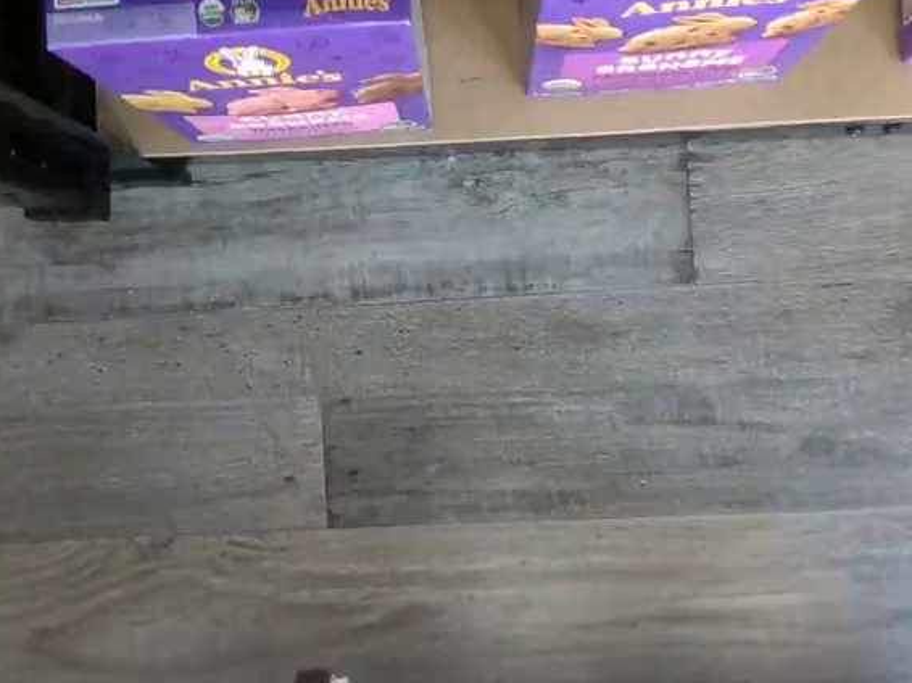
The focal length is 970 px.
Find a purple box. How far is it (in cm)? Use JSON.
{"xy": [255, 23], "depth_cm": 36.0}
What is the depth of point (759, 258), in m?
0.605
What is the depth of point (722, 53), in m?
0.478
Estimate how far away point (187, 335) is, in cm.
63.5
